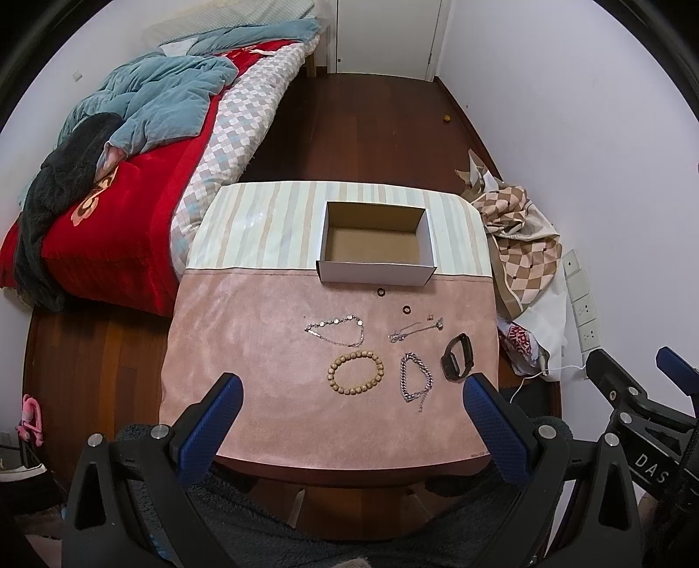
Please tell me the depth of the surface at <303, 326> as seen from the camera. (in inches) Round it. 17
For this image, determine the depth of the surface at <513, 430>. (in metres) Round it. 0.07
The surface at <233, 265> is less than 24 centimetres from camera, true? No
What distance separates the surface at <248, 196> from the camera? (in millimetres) 525
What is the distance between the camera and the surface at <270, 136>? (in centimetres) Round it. 130
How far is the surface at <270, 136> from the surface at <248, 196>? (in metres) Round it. 1.07
